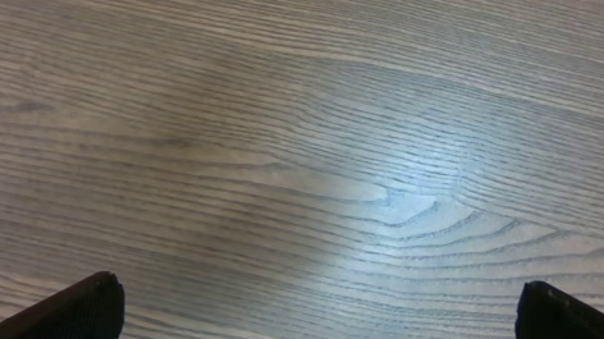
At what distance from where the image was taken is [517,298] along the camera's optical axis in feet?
0.991

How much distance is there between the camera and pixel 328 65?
0.306 m

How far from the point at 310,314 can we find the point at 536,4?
0.290 meters

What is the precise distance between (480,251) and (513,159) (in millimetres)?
73

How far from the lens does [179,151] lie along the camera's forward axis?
0.306 m

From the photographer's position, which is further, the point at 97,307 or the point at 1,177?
the point at 1,177

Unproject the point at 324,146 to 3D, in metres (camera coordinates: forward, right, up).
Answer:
(0.305, 0.017, 0.017)

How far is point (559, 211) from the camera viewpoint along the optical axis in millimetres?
302

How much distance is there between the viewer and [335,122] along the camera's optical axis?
30.5cm

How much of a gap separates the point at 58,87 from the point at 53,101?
0.011 metres

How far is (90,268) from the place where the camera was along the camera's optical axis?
1.002 ft

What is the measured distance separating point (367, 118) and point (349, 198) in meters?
0.061

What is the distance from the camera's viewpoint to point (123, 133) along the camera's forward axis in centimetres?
30.7

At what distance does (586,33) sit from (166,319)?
1.246ft

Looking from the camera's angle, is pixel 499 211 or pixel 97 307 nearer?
pixel 97 307

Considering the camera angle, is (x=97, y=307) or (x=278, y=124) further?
(x=278, y=124)

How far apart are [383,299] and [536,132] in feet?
0.558

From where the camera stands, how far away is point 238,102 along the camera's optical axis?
0.306m

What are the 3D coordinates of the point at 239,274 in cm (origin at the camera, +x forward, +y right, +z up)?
(30.4, -4.4, -7.5)

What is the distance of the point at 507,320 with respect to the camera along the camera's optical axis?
302mm

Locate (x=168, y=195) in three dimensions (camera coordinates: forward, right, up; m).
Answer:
(0.305, -0.096, -0.018)
